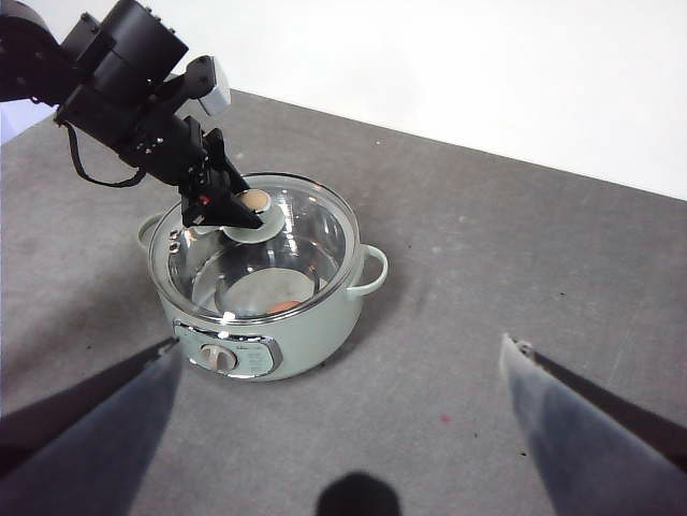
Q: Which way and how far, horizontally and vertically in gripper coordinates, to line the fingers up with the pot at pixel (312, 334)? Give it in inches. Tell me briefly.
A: You'd move 1.7 in to the left and 7.8 in down.
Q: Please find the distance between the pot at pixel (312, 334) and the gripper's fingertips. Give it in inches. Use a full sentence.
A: Right now, the pot at pixel (312, 334) is 15.7 in from the gripper tips.
